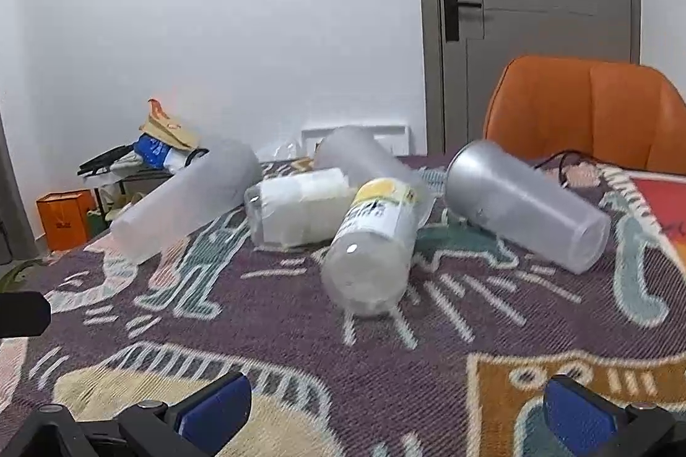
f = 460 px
- Sweeping a sheet leftward across the whole view, which ends up covered first: the frosted cup located at (186, 201) or the white-filled cup located at (297, 213)?
a) the white-filled cup
b) the frosted cup
- a)
- Scanning sideways across the image, starting from which edge, left or right, would the frosted cup located at (186, 201) turn up later?
a) right
b) left
- a)
- If x increases rightward in the image, is the image x of the grey cup located at (526, 210) minus the image x of the white-filled cup located at (297, 213) negative or positive?
a) negative
b) positive
- b)
